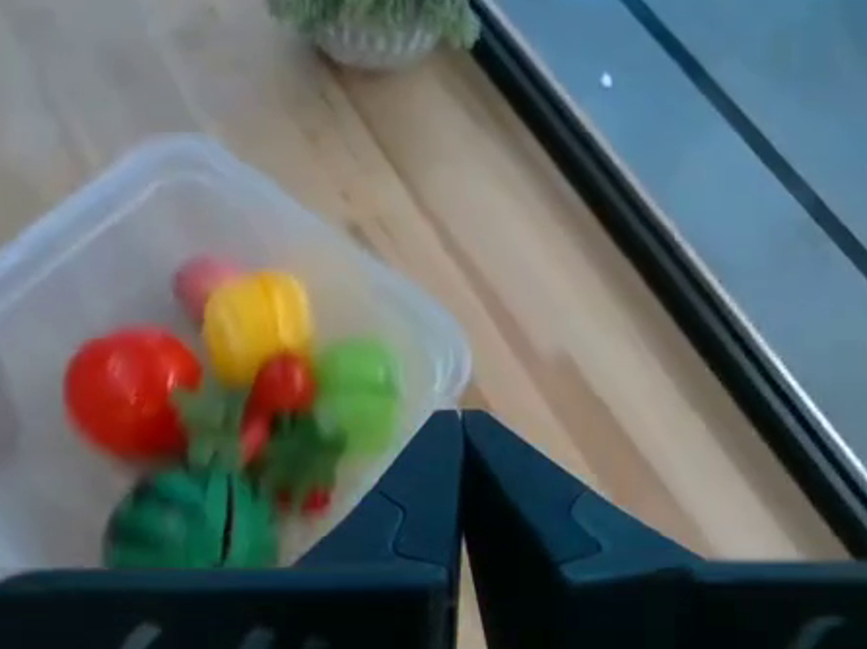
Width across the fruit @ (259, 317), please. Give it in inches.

1.7 in

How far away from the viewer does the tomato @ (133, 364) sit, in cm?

24.9 cm

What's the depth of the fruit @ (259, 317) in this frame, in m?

0.262 m

